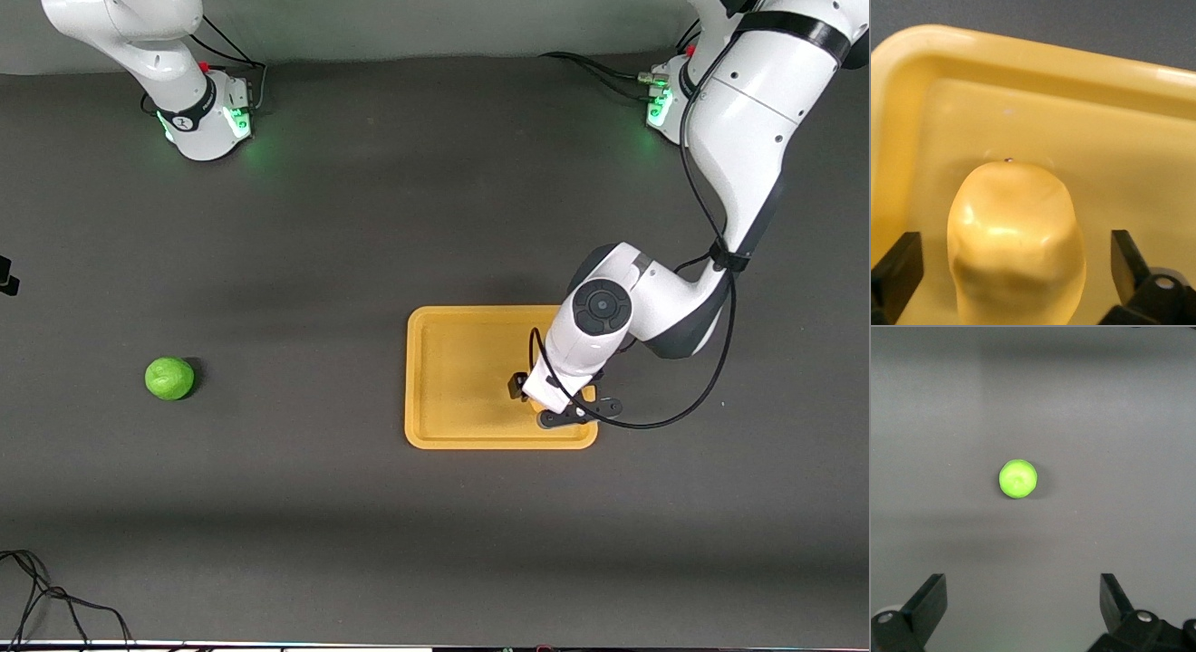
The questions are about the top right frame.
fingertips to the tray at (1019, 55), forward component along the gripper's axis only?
1.5 centimeters
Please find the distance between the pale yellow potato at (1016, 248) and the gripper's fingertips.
2.1 centimeters
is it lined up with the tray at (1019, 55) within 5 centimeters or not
no
